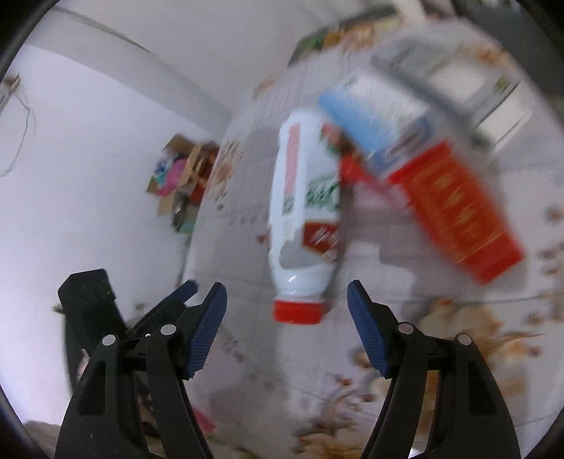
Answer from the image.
Question: Would you say the white bottle at (304, 211) or the red box at (458, 208) is farther from the camera?
Answer: the white bottle

Question: Camera distance of the spot at (396, 276)?
Answer: about 14.3 centimetres

Question: Quick one: depth of the spot at (166, 153)?
Answer: about 115.7 centimetres

